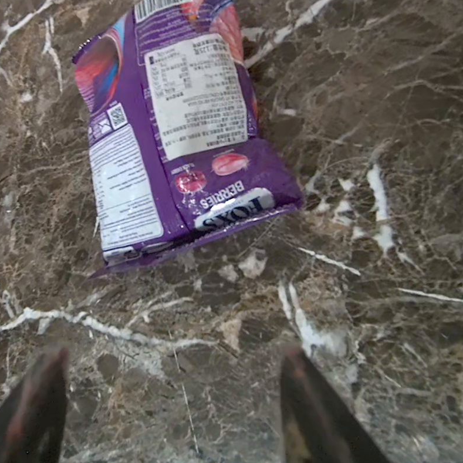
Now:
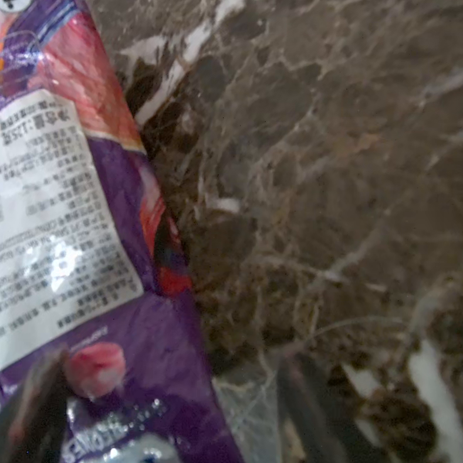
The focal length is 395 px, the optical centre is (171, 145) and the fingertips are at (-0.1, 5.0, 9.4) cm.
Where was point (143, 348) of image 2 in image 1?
[254, 154]
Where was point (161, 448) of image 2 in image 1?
[263, 192]
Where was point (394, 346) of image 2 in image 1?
[362, 168]
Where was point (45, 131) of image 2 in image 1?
[217, 52]
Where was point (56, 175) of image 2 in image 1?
[221, 73]
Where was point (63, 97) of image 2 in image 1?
[225, 40]
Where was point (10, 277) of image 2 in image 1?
[193, 114]
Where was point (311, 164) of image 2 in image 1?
[335, 95]
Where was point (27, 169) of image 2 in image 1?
[207, 67]
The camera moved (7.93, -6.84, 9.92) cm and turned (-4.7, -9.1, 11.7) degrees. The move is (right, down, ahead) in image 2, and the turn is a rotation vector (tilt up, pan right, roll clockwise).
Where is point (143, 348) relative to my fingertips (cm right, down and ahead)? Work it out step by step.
Same point in image 1: (254, 154)
Lens distortion: small
With the camera's turn undone = (254, 154) rotated by (4.7, 9.1, -11.7) degrees = (319, 97)
Disparity in y = 97 - 348 = -251 px
Pixels from centre = 97 - 145 = -48 px
Depth = (focal length * move down - pixels from centre * move ahead) / disparity = (395 * (-6.84) - (-48) * 9.92) / (-251) = (-2701.8 - (-476.16)) / (-251) = -2225.64 / (-251) = 8.9 cm
Right of the camera ~ -0.6 cm
Down from the camera ~ 4.3 cm
From the fingertips = (right, down, depth) - fingertips = (-0.6, 4.3, 8.9) - (-0.1, 5.0, 9.4) = (-0.5, -0.7, -0.5) cm
Between the fingers? yes
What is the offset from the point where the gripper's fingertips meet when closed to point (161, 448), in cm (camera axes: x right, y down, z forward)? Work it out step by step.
Same point in image 1: (263, 192)
Lens distortion: small
With the camera's turn undone = (263, 192) rotated by (4.7, 9.1, -11.7) degrees = (336, 134)
Disparity in y = 134 - 448 = -314 px
Pixels from centre = 134 - 145 = -11 px
Depth = (focal length * move down - pixels from centre * move ahead) / disparity = (395 * (-6.84) - (-11) * 9.92) / (-314) = (-2701.8 - (-109.12)) / (-314) = -2592.68 / (-314) = 8.3 cm
Right of the camera ~ -0.2 cm
Down from the camera ~ 5.9 cm
From the fingertips = (right, down, depth) - fingertips = (-0.2, 5.9, 8.3) - (-0.1, 5.0, 9.4) = (-0.1, 0.9, -1.1) cm
Between the fingers? yes
